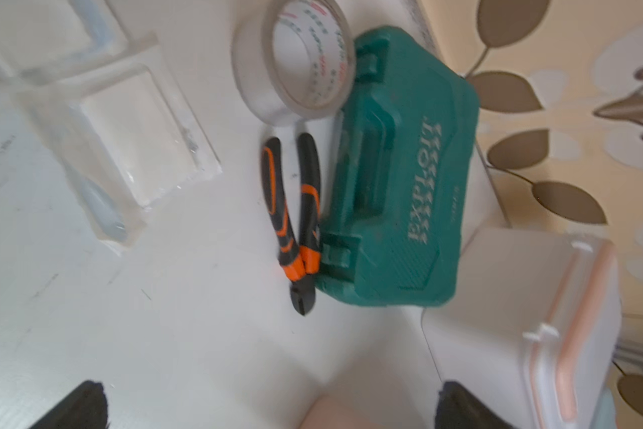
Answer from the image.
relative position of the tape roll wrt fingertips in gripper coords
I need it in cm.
You'd move 1.8 cm right, 7.7 cm up and 27.5 cm forward.

